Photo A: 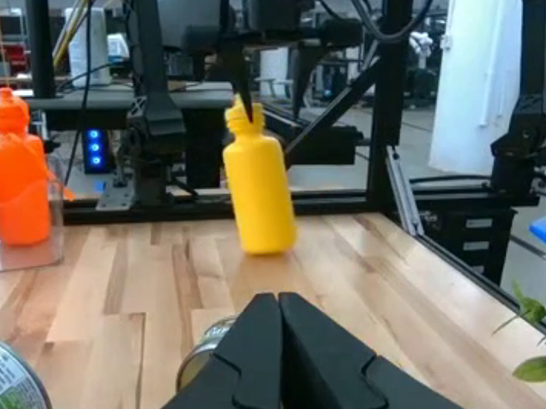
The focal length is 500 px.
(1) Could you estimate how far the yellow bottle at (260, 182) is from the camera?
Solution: 599mm.
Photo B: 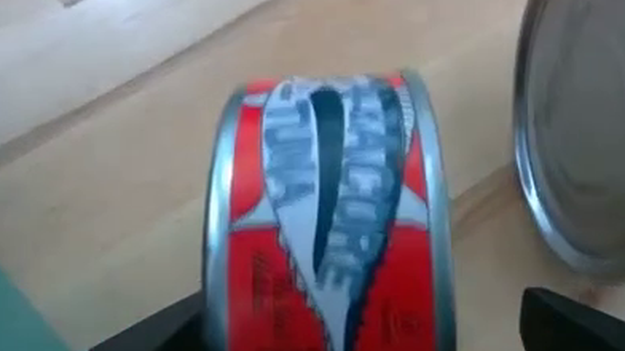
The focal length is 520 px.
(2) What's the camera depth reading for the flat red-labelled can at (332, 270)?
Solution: 73mm.
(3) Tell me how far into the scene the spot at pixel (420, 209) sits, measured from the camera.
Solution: 74mm.
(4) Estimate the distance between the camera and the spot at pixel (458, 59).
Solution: 182mm.
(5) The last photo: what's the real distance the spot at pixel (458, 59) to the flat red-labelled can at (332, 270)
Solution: 131mm.
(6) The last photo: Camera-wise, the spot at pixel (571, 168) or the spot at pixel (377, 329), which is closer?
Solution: The spot at pixel (377, 329).
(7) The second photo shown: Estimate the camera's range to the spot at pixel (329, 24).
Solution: 188mm.
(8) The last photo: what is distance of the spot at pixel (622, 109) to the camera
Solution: 108mm.
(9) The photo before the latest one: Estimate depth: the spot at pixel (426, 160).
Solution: 3910mm.
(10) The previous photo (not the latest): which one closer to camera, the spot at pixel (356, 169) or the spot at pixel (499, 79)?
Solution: The spot at pixel (356, 169).
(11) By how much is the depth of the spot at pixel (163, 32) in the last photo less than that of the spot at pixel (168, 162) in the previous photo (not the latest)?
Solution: 547mm.
